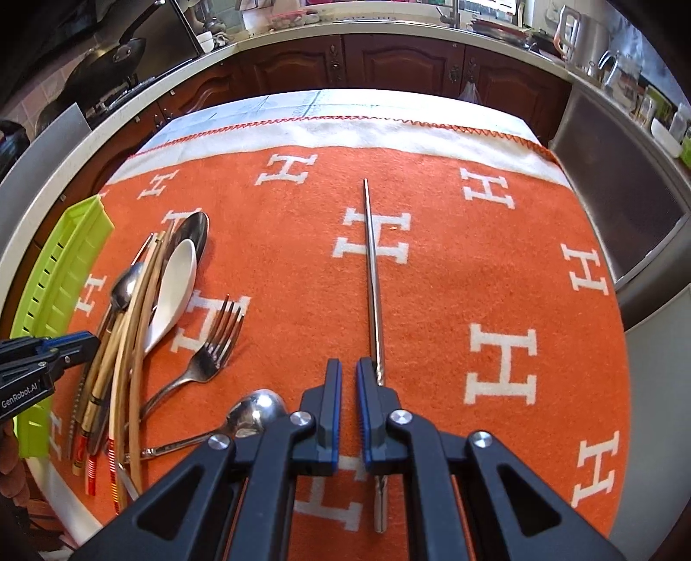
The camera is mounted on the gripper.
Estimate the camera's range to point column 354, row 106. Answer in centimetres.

~28.0cm

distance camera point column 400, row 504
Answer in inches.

~3.8in

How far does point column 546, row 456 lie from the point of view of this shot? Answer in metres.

~0.094m

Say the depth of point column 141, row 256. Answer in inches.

~7.1in

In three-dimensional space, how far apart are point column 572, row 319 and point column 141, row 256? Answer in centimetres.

~34.1cm

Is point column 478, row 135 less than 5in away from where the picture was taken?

no

